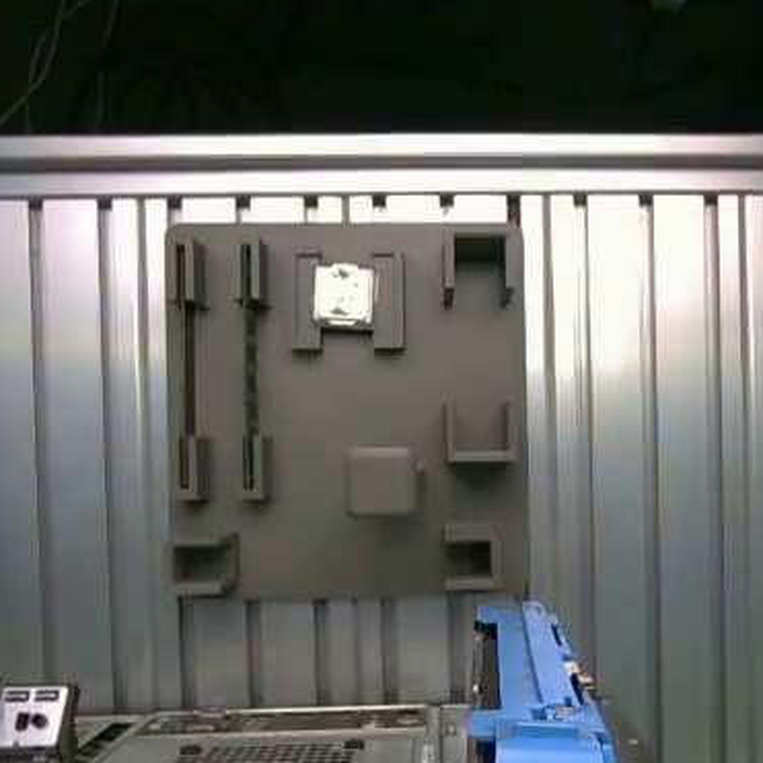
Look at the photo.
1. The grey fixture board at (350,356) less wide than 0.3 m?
yes
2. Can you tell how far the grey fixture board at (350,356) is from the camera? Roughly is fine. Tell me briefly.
0.47 m.
